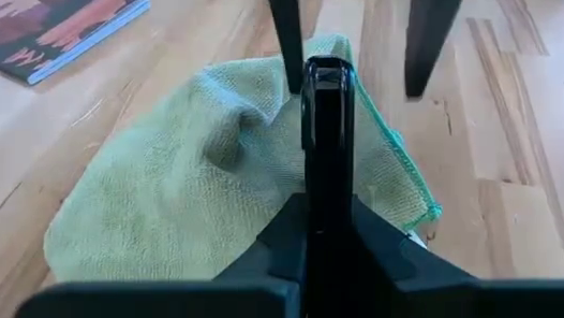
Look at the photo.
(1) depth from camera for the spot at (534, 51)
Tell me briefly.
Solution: 0.321 m from the camera.
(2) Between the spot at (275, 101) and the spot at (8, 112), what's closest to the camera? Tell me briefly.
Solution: Closer: the spot at (275, 101)
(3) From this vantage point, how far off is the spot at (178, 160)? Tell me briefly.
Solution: Depth: 0.180 m.
